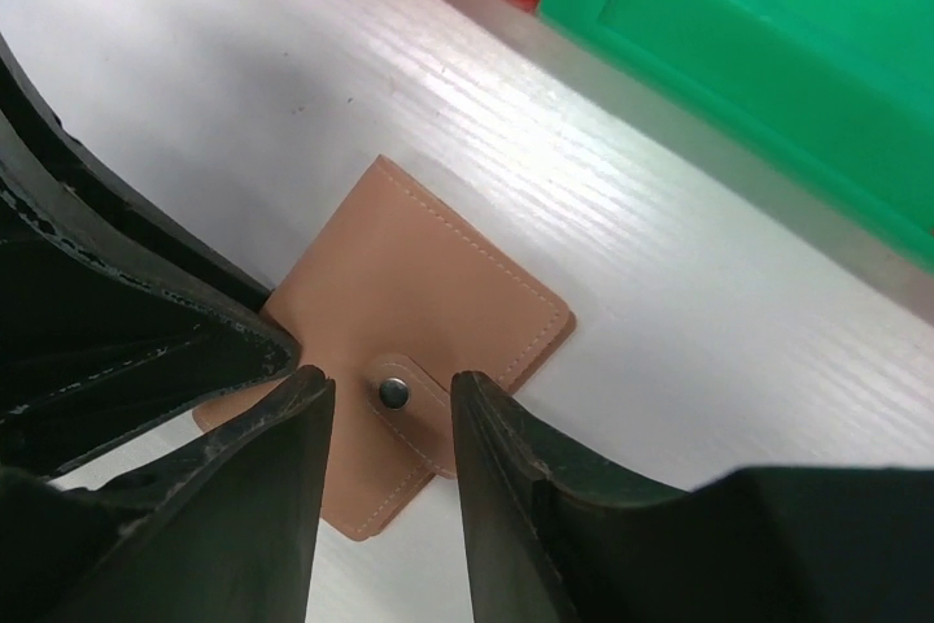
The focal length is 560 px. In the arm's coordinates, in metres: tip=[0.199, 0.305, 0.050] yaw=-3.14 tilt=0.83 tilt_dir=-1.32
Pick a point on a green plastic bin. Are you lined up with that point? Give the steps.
Green plastic bin: at (817, 77)
Going straight down, the gripper lands at: (407, 365)
Gap right in the image ≈ 0.095 m
Gap up in the image ≈ 0.070 m
Image right, in the arm's axes = (cos(yaw), sin(yaw)) = (cos(-3.14), sin(-3.14)) = (-1.000, -0.002)
Image up, in the arm's axes = (-sin(yaw), cos(yaw)) = (0.002, -1.000)
Move = gap right × image right + gap up × image up = 0.095 × (-1.000, -0.002) + 0.070 × (0.002, -1.000) = (-0.095, -0.070) m
New position = tip + move = (0.199, 0.305) + (-0.095, -0.070) = (0.104, 0.235) m
Length of the move = √((-0.095)² + (-0.070)²) = 0.118 m
Lined up (within 0.02 m)? 0.118 ≥ 0.02, so no
